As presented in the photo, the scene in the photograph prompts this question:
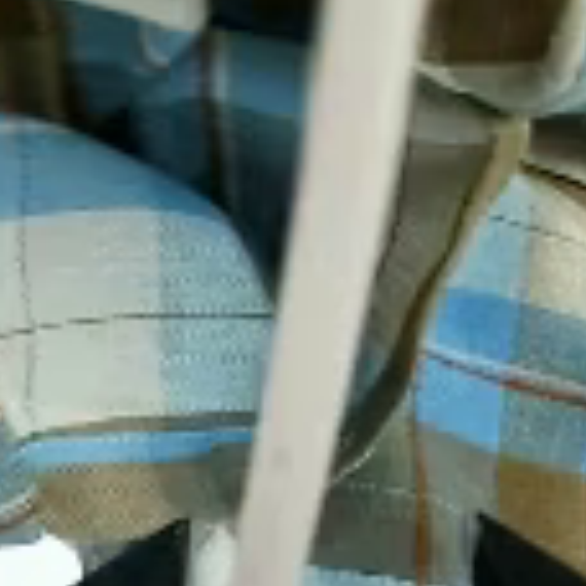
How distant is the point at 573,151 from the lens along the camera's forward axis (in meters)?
0.379

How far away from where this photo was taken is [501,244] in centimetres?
35.2

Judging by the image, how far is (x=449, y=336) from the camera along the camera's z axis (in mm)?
344

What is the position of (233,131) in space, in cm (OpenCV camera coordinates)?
(-1.4, -3.8, 29.5)

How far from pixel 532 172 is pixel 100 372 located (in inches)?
6.14

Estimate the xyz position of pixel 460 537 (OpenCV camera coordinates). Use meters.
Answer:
(0.046, 0.067, 0.333)

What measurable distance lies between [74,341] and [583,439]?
0.152 metres

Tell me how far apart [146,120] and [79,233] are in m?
0.033

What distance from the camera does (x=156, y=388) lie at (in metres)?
0.281

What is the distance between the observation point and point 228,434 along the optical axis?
0.921ft

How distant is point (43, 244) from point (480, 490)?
0.139m

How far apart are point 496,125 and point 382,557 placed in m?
0.119

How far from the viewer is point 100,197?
29.2cm

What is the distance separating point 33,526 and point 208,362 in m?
0.055

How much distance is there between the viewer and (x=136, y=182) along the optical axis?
0.968ft

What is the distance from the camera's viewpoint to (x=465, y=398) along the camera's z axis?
1.124 ft

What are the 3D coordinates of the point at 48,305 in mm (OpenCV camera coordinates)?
(-56, 3, 285)

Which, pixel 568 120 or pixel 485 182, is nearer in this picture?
pixel 485 182

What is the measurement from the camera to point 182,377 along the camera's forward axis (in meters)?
0.282
